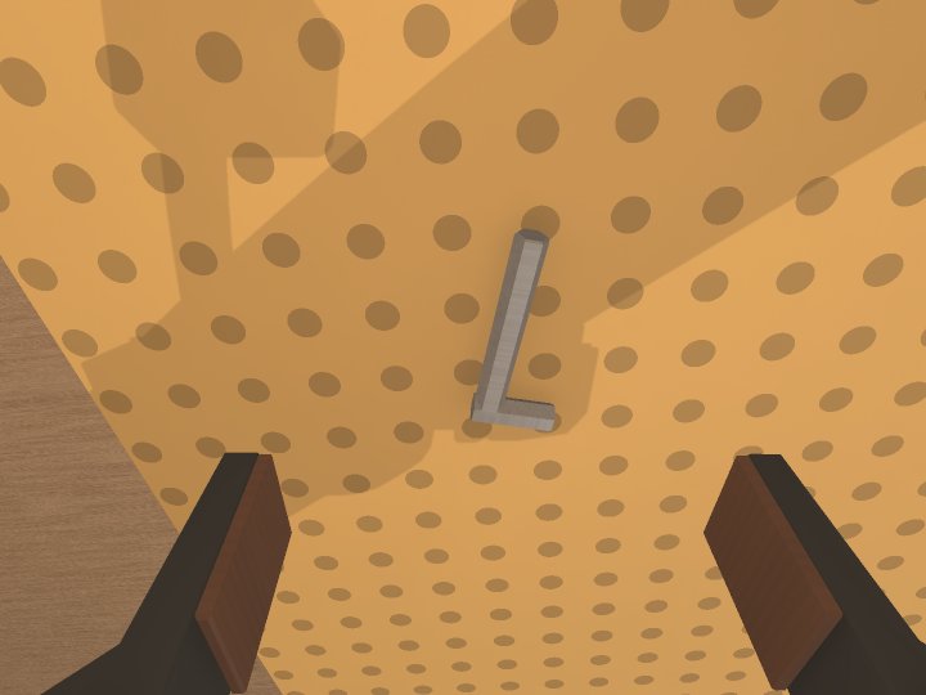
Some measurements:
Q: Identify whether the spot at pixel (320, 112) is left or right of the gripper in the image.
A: left
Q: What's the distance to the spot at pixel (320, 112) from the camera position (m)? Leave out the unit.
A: 0.132
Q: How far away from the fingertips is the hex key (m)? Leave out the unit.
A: 0.062
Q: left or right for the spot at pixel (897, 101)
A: right
